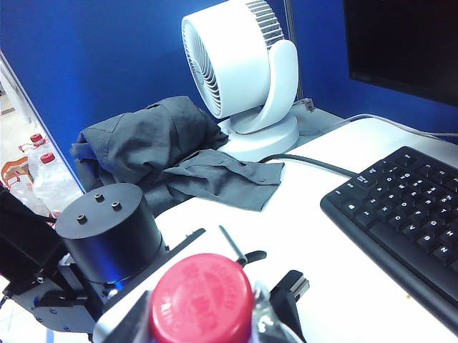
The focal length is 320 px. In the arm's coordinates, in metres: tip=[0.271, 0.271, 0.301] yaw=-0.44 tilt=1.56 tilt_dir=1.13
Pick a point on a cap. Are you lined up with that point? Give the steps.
Cap: pixel (202, 296)
Where the gripper would land if lowered vertically: (202, 296)
Offset right in the picture ≈ 0.001 m
Offset up in the picture ≈ -0.004 m
Picture right, in the arm's axes = (cos(yaw), sin(yaw)) = (cos(-0.44), sin(-0.44)) = (0.905, -0.426)
Picture up, in the arm's axes = (-sin(yaw), cos(yaw)) = (0.426, 0.905)
Move = offset right · picture right + offset up · picture up = 0.001 · (0.905, -0.426) + (-0.004) · (0.426, 0.905) = (-0.001, -0.004) m
Goal = tip + move = (0.271, 0.271) + (-0.001, -0.004) = (0.270, 0.267) m
Length of the move = √((-0.001)² + (-0.004)²) = 0.004 m
Lined up (within 0.02 m)? 0.004 < 0.02, so yes
